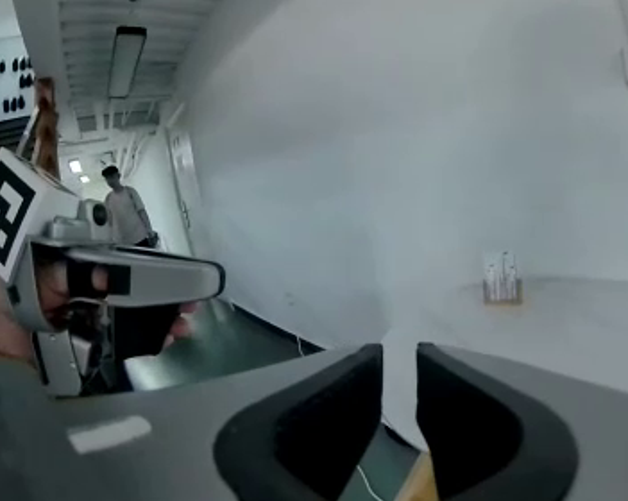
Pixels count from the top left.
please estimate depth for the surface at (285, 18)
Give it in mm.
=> 1077
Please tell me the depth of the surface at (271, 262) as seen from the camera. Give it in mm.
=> 1886
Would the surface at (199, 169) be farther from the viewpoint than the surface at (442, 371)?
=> yes
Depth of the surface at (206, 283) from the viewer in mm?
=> 210
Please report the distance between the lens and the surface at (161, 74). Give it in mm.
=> 2589
